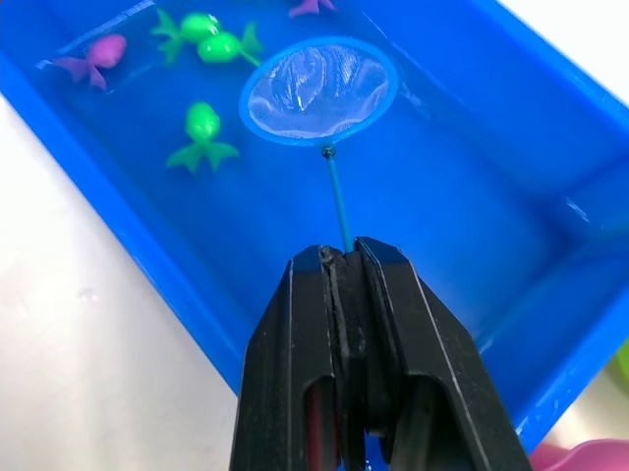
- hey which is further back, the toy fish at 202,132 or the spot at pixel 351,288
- the toy fish at 202,132
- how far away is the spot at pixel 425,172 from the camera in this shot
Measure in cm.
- 21.2cm
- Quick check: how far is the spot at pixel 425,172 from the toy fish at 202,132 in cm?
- 12.3cm
